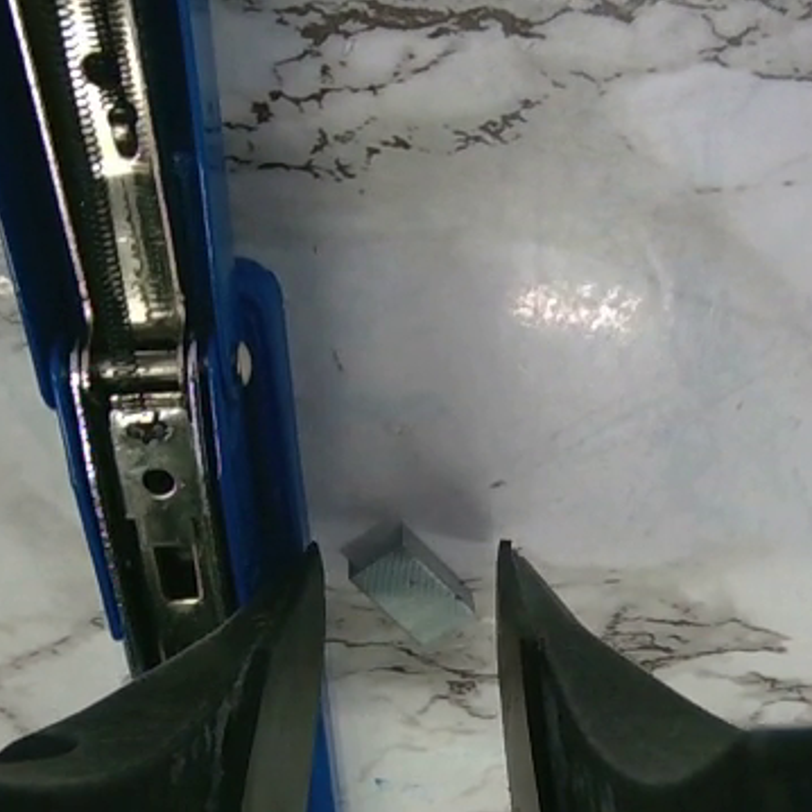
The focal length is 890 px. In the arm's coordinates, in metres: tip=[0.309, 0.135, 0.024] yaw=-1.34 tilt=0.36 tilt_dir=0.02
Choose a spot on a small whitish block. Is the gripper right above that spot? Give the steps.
Small whitish block: at (396, 571)
Spot straight below the gripper: (406, 549)
Offset right in the picture ≈ -0.001 m
Offset up in the picture ≈ -0.005 m
Picture right, in the arm's axes = (cos(yaw), sin(yaw)) = (cos(-1.34), sin(-1.34)) = (0.229, -0.973)
Picture up, in the arm's axes = (-sin(yaw), cos(yaw)) = (0.973, 0.229)
Move = offset right × picture right + offset up × picture up = -0.001 × (0.229, -0.973) + (-0.005) × (0.973, 0.229) = (-0.005, 0.000) m
New position = tip + move = (0.309, 0.135) + (-0.005, 0.000) = (0.304, 0.135) m
Length of the move = √((-0.005)² + 0.000²) = 0.005 m
Lined up (within 0.02 m)? 0.005 < 0.02, so yes
